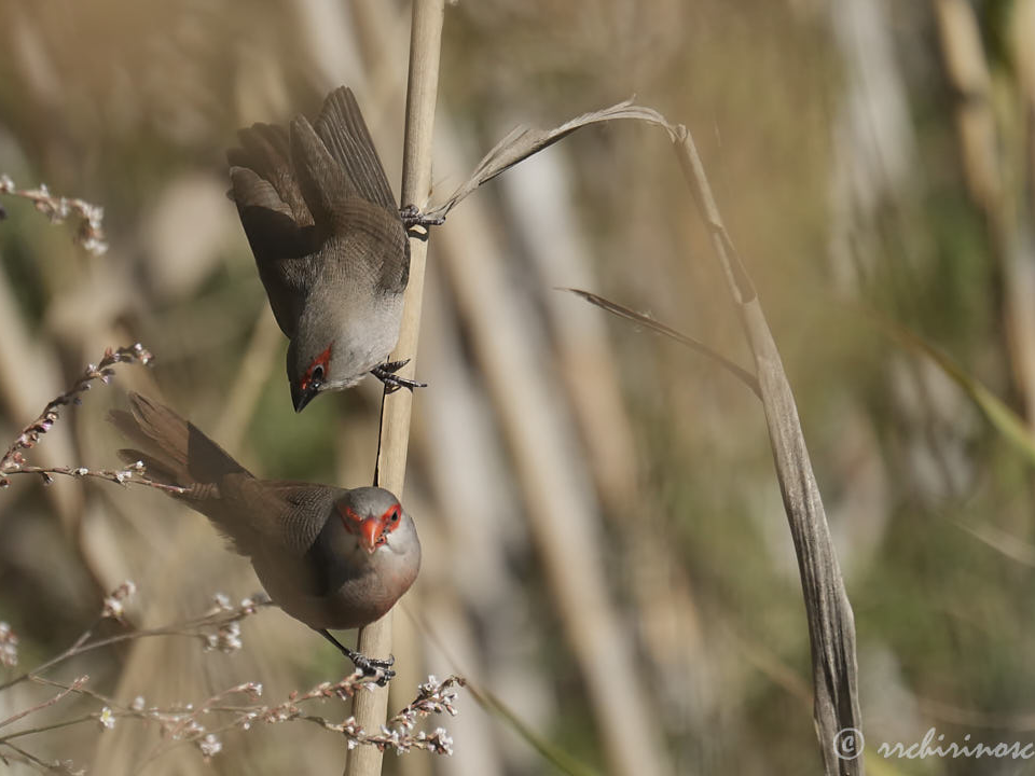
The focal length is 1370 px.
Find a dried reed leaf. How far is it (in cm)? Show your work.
Pixel: (797, 501)
Opposite edges: (680, 126), (857, 772)
Apparent size = √((857 − 680)² + (772 − 126)²) = 670 px
Actual size ≈ 16.5 cm
Depth = focal length × actual size / apparent size = 1370 × 16.5 / 670 = 33.7 cm
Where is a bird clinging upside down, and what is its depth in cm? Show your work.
Pixel: (325, 245)
Opposite edges: (300, 118), (353, 383)
Apparent size = √((353 − 300)² + (383 − 118)²) = 270 px
Actual size ≈ 8.8 cm
Depth = focal length × actual size / apparent size = 1370 × 8.8 / 270 = 44.7 cm
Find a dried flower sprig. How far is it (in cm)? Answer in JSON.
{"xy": [219, 706], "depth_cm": 35.2}
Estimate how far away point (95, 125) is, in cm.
47.3
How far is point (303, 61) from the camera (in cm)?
54.5
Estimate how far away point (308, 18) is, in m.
0.542
